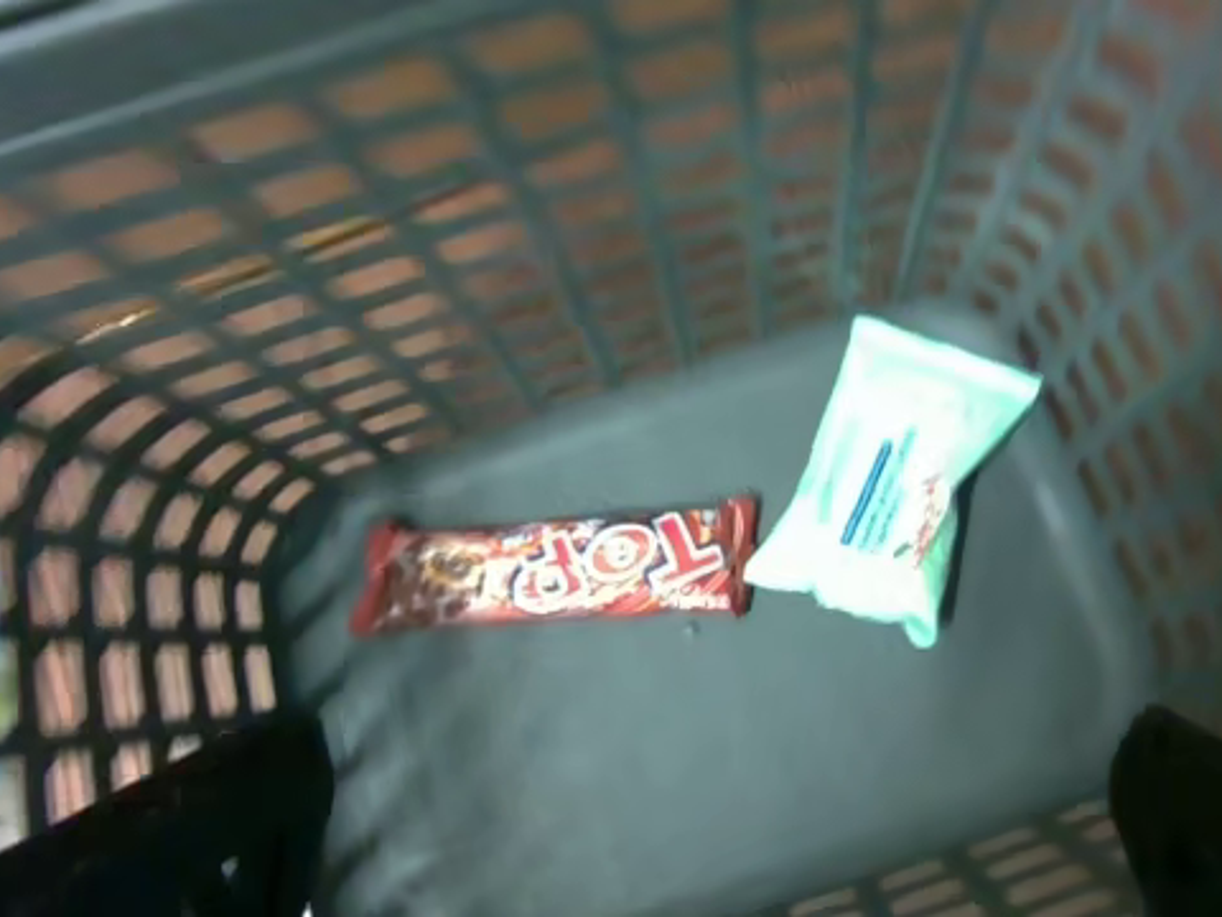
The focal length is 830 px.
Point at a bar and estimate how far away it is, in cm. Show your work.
Pixel: (553, 566)
Edge pixels: (365, 575), (751, 554)
Size in pixels = √((751 − 365)² + (575 − 554)²) = 387 px
True size ≈ 17.3 cm
Depth = focal length × true size ÷ size in pixels = 830 × 17.3 ÷ 387 = 37.1 cm
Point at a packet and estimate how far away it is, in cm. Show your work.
Pixel: (894, 477)
Edge pixels: (840, 609), (947, 342)
Size in pixels = √((947 − 840)² + (609 − 342)²) = 288 px
True size ≈ 13.0 cm
Depth = focal length × true size ÷ size in pixels = 830 × 13.0 ÷ 288 = 37.5 cm
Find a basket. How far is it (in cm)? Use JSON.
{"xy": [663, 154], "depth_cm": 25.0}
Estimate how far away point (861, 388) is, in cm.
37.2
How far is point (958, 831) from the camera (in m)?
0.327
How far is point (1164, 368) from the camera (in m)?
0.279
